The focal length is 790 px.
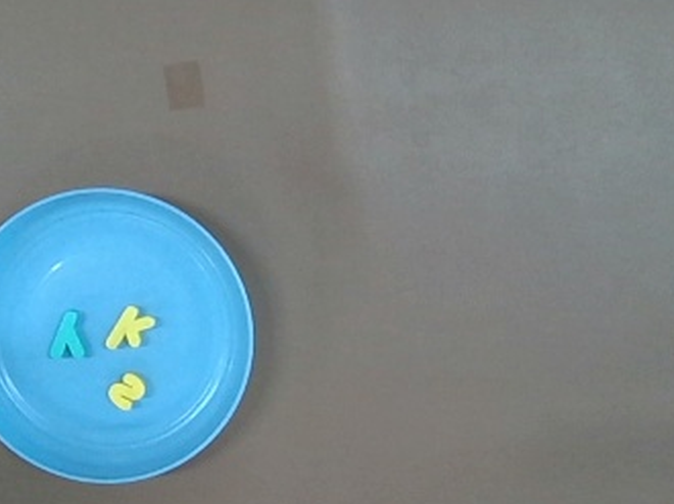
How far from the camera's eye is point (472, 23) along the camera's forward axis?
1.796 ft

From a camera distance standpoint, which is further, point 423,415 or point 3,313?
point 423,415

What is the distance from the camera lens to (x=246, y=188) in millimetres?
536

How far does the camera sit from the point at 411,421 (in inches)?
21.88

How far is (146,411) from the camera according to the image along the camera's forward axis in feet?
1.73

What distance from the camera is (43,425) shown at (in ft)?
1.70

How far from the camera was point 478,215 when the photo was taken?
554 mm

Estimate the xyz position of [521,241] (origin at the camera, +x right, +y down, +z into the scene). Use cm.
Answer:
(12.4, -0.6, 55.8)

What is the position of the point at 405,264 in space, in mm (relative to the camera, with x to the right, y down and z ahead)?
(45, 9, 550)

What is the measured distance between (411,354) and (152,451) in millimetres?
191

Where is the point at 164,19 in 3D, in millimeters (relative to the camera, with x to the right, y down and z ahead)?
(-115, -153, 525)

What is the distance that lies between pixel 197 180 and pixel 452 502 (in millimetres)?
289

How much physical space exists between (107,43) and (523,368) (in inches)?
14.14

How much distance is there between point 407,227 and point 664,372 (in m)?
0.21

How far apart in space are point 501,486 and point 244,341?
0.21 m

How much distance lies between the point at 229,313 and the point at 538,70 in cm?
26.2

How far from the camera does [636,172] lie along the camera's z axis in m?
0.56

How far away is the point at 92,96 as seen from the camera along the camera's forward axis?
522 millimetres

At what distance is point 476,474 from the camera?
0.56 meters
